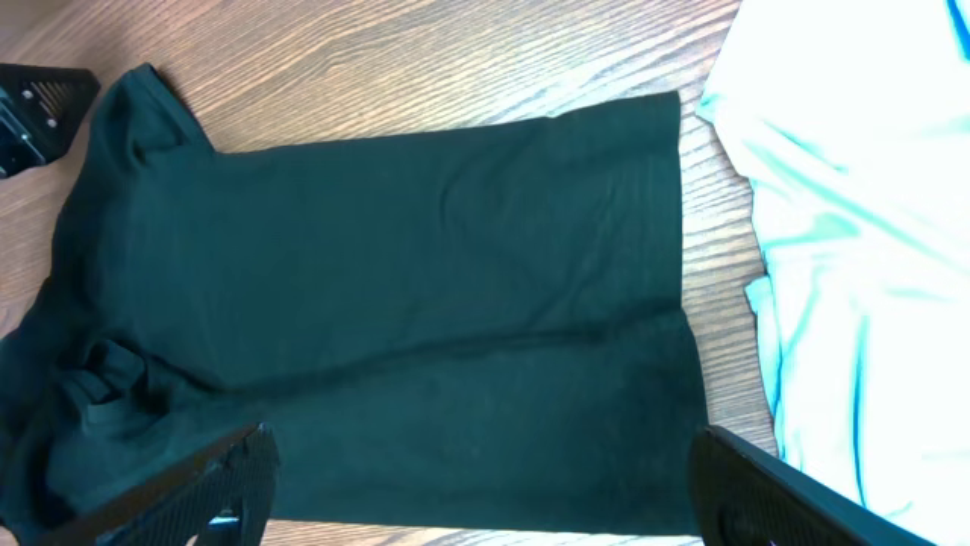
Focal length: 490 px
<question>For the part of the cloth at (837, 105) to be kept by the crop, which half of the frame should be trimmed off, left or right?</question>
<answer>left</answer>
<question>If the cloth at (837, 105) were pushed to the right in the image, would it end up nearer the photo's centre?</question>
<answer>no</answer>
